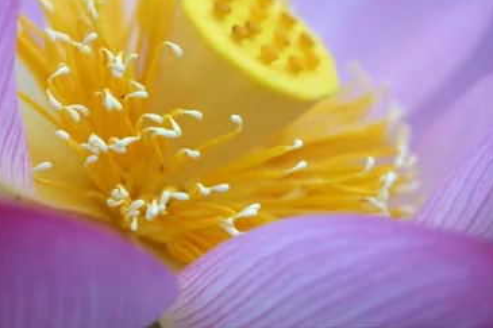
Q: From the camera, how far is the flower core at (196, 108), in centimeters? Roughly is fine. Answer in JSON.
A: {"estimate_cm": 29}
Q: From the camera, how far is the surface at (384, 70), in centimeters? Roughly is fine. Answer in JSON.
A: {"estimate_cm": 33}
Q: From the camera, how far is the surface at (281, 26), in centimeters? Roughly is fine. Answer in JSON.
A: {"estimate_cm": 30}
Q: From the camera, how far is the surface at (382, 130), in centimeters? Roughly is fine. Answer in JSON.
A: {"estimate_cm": 31}
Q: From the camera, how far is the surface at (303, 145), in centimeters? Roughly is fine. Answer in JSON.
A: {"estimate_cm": 30}
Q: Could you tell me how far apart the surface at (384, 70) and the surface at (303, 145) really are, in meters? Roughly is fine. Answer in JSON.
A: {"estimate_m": 0.04}
